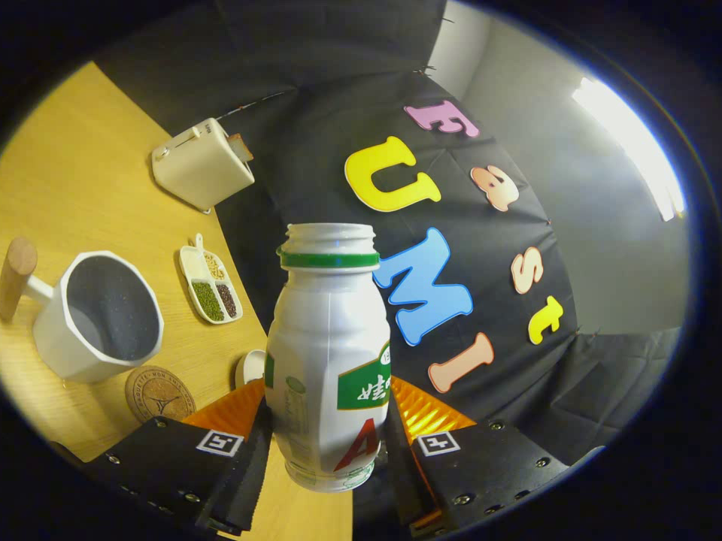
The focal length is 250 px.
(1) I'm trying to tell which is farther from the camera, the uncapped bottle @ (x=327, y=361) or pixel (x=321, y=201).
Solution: Pixel (x=321, y=201)
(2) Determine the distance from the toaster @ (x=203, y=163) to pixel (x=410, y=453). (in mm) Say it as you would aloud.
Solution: Five hundred fifty-three millimetres
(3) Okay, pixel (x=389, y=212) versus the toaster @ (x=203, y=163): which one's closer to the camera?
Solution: The toaster @ (x=203, y=163)
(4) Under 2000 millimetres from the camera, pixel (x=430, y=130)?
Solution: Yes
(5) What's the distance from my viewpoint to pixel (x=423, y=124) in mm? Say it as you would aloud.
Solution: Eight hundred sixty-three millimetres
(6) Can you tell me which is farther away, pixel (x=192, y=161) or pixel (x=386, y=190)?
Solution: Pixel (x=386, y=190)
